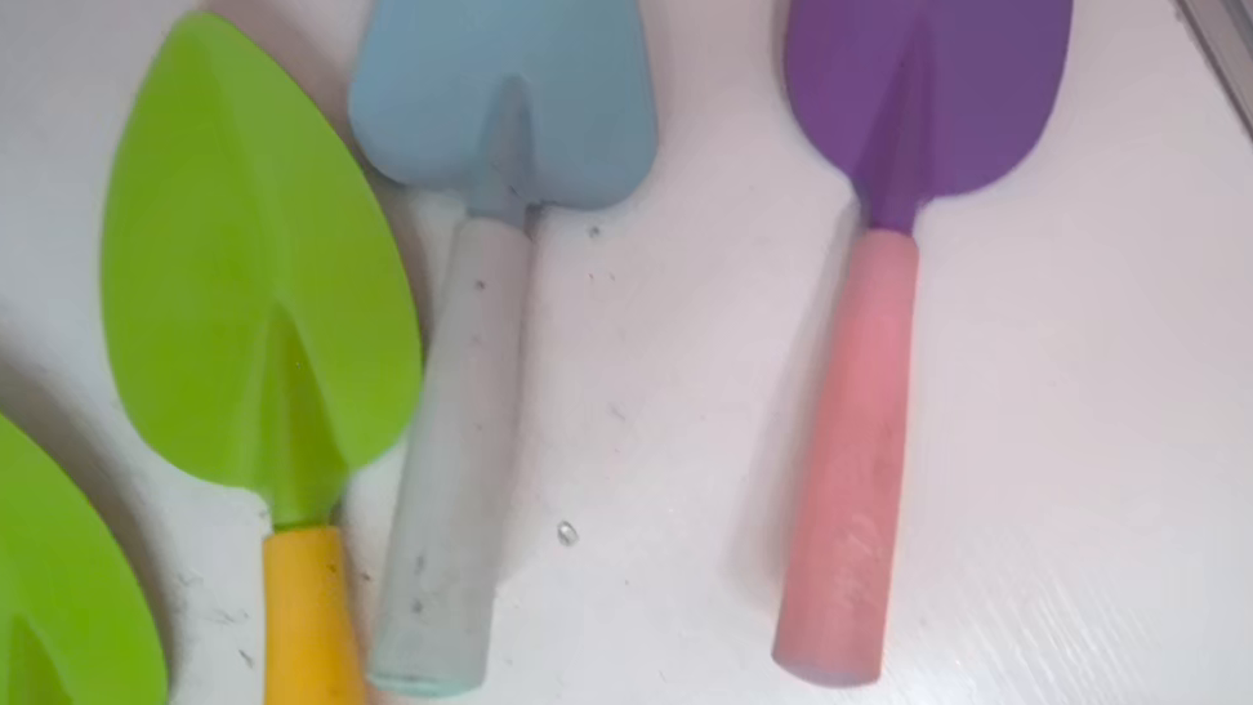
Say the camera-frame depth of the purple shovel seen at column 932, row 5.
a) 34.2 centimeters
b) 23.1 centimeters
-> b) 23.1 centimeters
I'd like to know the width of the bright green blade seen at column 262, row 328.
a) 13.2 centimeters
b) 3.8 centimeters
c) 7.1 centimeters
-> c) 7.1 centimeters
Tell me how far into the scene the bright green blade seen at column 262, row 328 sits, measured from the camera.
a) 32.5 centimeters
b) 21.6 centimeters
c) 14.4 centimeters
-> b) 21.6 centimeters
